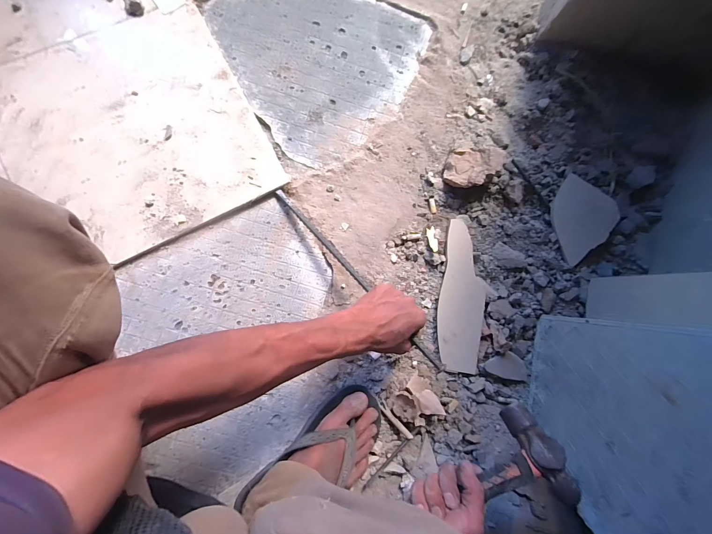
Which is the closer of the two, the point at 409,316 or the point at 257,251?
the point at 409,316

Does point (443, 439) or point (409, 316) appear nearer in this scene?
point (409, 316)

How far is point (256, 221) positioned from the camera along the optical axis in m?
0.539

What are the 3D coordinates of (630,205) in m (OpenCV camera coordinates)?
(0.526, -0.118, 0.600)

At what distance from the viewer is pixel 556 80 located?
24.22 inches

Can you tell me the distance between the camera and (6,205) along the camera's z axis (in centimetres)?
18.5

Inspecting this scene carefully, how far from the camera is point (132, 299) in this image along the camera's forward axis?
49.8 cm

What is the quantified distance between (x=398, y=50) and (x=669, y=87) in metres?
0.524

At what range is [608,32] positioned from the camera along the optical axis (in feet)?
1.797

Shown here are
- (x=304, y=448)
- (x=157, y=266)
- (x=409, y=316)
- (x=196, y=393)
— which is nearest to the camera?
(x=196, y=393)

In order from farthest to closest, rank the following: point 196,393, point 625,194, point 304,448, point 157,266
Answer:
1. point 625,194
2. point 157,266
3. point 304,448
4. point 196,393

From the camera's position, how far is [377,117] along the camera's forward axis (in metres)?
0.585

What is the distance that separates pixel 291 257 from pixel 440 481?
1.261 feet

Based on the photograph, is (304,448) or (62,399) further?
(304,448)

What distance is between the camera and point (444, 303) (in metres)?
0.572

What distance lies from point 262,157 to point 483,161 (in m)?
0.387

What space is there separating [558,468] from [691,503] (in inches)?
6.51

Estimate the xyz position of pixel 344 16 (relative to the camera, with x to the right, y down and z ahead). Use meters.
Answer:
(-0.022, -0.481, 0.601)

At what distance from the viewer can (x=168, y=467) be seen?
479mm

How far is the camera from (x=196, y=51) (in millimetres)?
550

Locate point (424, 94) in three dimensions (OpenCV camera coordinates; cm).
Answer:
(13.0, -32.9, 59.8)

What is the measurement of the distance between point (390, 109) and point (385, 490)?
2.160 feet

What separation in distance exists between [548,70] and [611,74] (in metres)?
0.108
